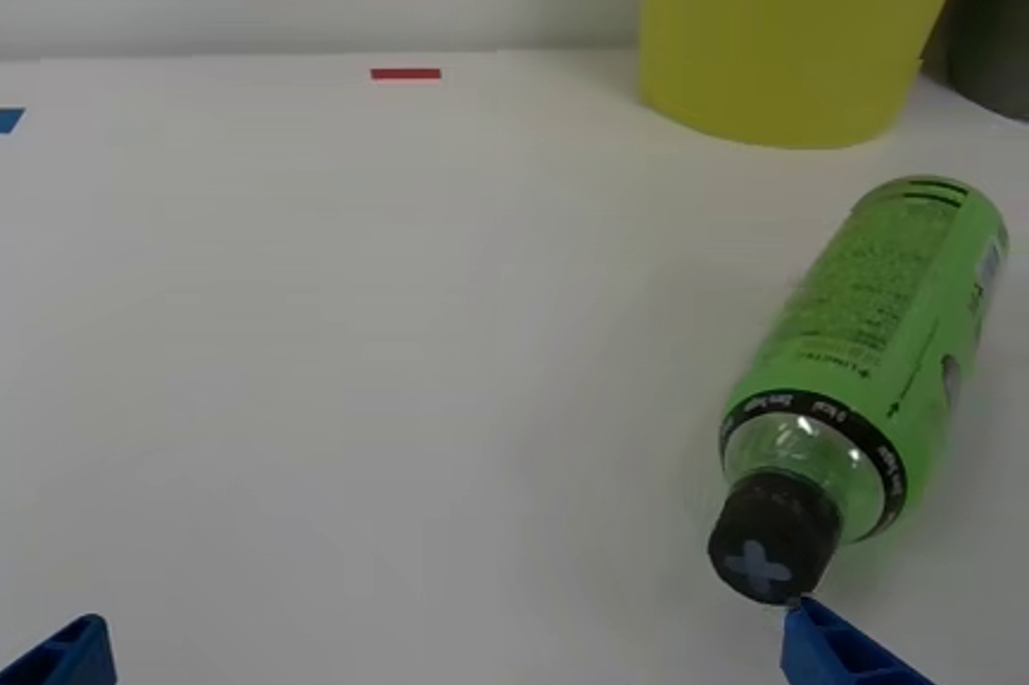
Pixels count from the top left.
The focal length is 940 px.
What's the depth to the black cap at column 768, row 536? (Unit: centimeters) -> 24.6 centimeters
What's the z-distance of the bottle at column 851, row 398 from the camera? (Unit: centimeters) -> 26.1 centimeters
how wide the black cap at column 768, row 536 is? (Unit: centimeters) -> 3.0 centimeters
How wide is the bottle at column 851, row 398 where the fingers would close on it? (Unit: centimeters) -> 5.8 centimeters
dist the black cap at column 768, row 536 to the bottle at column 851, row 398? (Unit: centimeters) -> 4.9 centimeters
